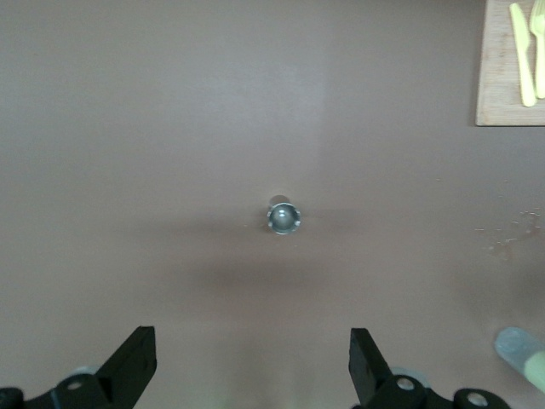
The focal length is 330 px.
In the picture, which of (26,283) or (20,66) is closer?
(20,66)

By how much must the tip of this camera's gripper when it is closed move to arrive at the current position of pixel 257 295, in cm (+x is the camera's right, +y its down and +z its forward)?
(-2.4, 10.6, 47.1)

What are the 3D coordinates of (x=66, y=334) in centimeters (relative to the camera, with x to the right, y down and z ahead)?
(-40.0, 24.2, 62.6)

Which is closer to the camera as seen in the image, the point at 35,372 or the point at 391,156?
the point at 391,156

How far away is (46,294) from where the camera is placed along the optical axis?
610mm

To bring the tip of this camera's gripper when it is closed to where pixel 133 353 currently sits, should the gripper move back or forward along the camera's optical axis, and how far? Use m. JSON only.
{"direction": "back", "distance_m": 0.034}

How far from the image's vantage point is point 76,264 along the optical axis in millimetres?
602

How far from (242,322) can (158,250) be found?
213mm

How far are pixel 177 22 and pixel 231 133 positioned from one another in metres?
0.196

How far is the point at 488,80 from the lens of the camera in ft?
1.857

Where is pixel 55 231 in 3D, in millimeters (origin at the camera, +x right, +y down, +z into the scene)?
(-395, 42, 589)

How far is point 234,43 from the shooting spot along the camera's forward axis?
0.547 m

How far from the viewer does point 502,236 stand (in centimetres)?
64.0

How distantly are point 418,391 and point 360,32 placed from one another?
584 mm

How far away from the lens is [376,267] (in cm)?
63.8

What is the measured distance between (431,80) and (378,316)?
454mm

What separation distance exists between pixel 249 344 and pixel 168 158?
39.0cm

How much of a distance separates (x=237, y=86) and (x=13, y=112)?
37.7cm

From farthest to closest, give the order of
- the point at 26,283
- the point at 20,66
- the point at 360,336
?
the point at 26,283, the point at 20,66, the point at 360,336

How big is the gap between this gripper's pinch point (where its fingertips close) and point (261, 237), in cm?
45.0

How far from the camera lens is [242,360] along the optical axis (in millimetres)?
660

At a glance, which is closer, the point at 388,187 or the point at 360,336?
the point at 360,336

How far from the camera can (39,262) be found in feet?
1.960

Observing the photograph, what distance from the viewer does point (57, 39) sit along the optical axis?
1.740 ft

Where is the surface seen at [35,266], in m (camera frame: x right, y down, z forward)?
(-0.440, 0.107, 0.598)

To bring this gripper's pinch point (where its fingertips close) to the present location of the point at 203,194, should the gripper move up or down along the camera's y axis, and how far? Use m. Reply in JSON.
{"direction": "up", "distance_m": 0.086}

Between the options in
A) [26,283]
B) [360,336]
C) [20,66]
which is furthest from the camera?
[26,283]
